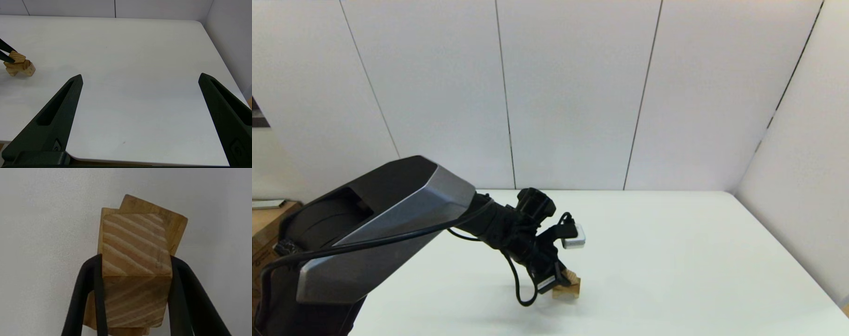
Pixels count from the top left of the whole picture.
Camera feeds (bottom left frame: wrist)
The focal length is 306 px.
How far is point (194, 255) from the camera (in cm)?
17.1
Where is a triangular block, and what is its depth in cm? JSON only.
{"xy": [136, 261], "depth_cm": 11.6}
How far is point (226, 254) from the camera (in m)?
0.172
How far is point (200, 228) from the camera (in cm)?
17.0
